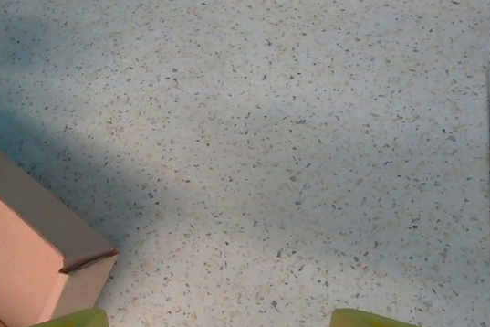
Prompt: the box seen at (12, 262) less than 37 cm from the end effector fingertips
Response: Yes.

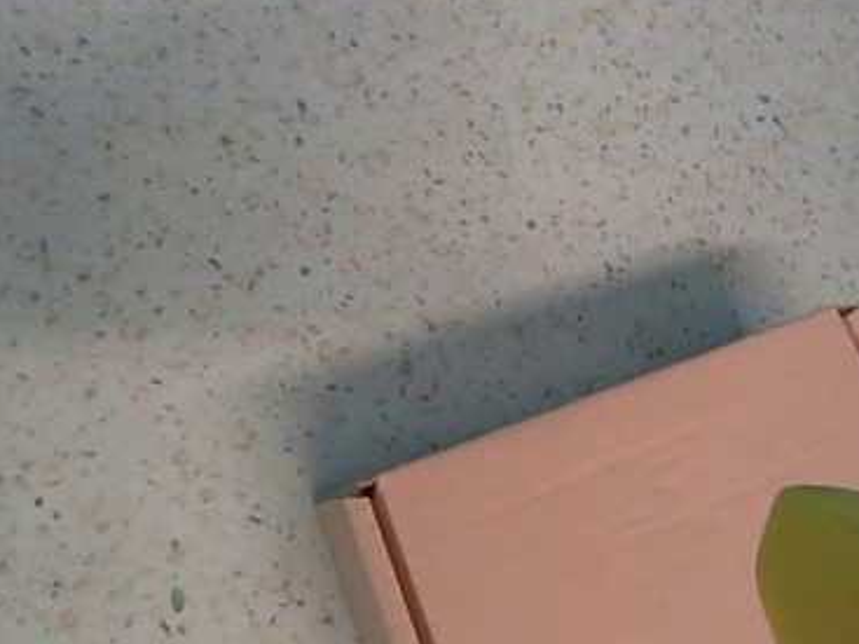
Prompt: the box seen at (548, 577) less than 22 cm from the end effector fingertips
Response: Yes.

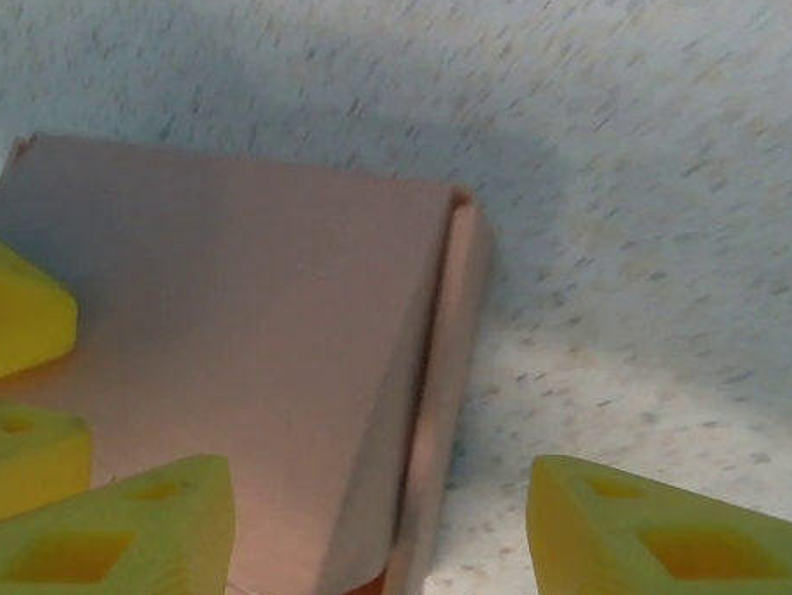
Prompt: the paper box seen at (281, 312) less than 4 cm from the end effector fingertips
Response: No.

